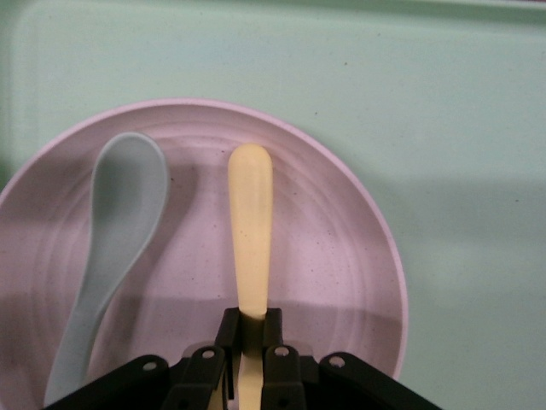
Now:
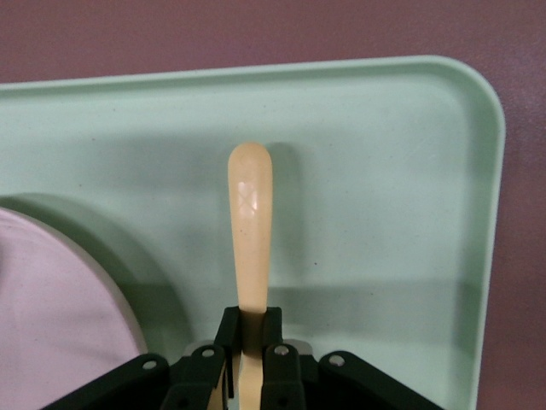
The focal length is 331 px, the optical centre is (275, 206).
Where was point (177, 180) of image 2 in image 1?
[440, 117]
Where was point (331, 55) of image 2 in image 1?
out of view
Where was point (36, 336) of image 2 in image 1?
[223, 290]
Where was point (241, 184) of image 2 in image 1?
moved
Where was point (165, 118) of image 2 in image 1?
[442, 50]
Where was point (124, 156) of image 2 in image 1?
[386, 85]
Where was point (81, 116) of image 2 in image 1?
[345, 36]
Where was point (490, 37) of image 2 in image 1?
out of view
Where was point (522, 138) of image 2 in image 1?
out of view
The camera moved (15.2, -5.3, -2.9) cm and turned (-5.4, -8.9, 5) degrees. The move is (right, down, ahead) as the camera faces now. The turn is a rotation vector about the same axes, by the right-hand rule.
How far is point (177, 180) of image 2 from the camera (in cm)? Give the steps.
Match in image 1: (440, 117)
Lens distortion: small
Corrected for the turn = (440, 117) rotated by (5.4, 8.9, -5) degrees = (506, 53)
Disparity in x = 506 - 177 = 329 px
Pixels from centre = 506 - 275 = 231 px
Depth = (focal length * move right - pixels from centre * move ahead) / disparity = (331 * 15.2 - 231 * (-2.9)) / 329 = (5031.2 - (-669.9)) / 329 = 5701.1 / 329 = 17.3 cm
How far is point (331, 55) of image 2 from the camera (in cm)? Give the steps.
Match in image 1: out of view, so can't triangulate
Estimated depth ~ 14.9 cm
